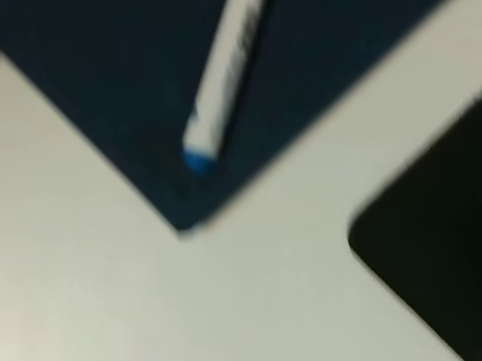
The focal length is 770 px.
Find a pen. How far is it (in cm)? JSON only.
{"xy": [233, 42], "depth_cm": 36.3}
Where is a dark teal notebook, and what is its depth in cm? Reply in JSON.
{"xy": [111, 36], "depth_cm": 37.2}
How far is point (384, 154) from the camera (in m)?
0.381
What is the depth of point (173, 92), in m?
0.368
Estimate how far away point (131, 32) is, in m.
0.370
